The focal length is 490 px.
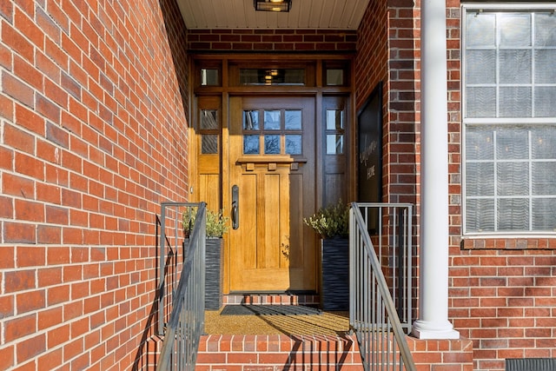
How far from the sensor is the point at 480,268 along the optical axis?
11.2 ft

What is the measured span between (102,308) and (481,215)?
2602mm

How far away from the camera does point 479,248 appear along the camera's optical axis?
340 cm

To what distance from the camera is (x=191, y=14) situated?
4383 millimetres

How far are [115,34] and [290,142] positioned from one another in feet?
8.08

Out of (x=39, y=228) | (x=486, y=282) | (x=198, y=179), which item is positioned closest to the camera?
(x=39, y=228)

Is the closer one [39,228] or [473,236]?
[39,228]

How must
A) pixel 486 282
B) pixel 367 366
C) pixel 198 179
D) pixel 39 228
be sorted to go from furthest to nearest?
pixel 198 179, pixel 486 282, pixel 367 366, pixel 39 228

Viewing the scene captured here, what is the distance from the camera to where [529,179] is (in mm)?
3488

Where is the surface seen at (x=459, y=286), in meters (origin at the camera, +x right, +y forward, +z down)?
(1.26, 3.42, 0.70)

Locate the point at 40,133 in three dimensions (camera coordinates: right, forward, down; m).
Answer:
(-0.79, 1.64, -0.17)

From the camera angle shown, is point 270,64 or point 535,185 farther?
point 270,64

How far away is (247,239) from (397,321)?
250 centimetres

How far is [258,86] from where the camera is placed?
186 inches

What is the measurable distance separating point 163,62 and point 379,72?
1.63 metres

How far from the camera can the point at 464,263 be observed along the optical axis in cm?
342

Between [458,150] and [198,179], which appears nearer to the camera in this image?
[458,150]

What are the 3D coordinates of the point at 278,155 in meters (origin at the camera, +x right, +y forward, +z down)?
(0.00, 4.70, -0.29)

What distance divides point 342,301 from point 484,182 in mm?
1506

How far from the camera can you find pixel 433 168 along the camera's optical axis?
3100 mm

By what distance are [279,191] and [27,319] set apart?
10.8 feet

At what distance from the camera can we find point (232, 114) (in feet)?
15.6

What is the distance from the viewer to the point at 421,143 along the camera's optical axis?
317 cm
